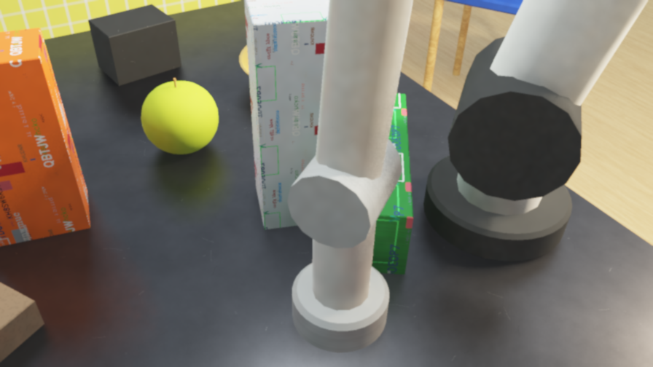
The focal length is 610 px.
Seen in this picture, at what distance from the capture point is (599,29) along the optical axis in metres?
0.439

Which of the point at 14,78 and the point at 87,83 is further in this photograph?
the point at 87,83

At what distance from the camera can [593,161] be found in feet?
6.222

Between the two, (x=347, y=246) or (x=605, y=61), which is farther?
(x=605, y=61)

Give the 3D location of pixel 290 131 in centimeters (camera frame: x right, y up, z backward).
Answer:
(-3.1, 4.5, -52.4)

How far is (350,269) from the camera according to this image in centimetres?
44.1

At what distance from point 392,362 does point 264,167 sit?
0.656ft

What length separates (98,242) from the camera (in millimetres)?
571

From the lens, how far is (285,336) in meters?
0.491

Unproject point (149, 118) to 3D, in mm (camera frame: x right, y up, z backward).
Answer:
(-187, 69, -640)

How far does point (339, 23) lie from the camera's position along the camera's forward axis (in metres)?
0.328

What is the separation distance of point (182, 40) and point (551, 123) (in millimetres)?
612

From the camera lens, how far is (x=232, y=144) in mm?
701

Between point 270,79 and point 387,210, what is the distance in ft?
0.476

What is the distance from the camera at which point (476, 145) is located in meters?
0.507

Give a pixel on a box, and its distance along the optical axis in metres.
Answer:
[284,95], 0.501 metres

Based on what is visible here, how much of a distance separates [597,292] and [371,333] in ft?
0.706

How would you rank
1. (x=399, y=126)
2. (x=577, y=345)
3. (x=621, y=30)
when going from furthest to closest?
(x=399, y=126)
(x=577, y=345)
(x=621, y=30)
